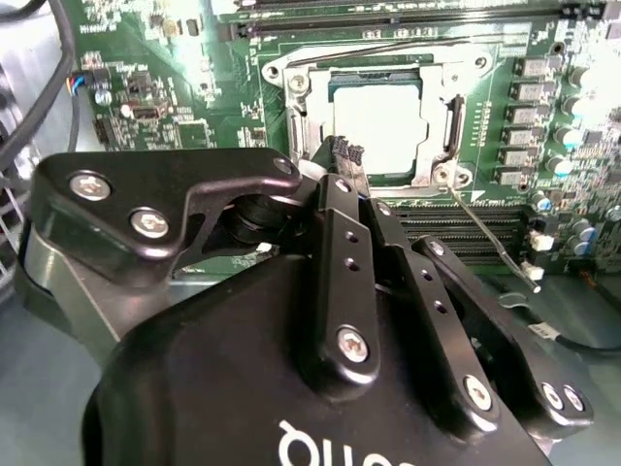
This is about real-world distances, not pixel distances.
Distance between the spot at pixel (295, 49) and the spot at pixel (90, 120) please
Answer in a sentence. The direct distance between the spot at pixel (295, 49) and the spot at pixel (90, 120) works out to 5.0 in.
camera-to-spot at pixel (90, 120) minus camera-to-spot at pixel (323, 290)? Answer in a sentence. Depth-wise, the spot at pixel (90, 120) exceeds the spot at pixel (323, 290) by 5.4 in.
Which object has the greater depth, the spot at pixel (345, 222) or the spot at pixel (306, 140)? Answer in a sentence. Comparing the spot at pixel (306, 140) and the spot at pixel (345, 222), the more distant object is the spot at pixel (306, 140).
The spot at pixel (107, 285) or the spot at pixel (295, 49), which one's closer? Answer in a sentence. Of the spot at pixel (295, 49) and the spot at pixel (107, 285), the camera is closer to the spot at pixel (107, 285).
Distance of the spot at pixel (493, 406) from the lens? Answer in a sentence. The camera sees the spot at pixel (493, 406) at a depth of 2.9 in.
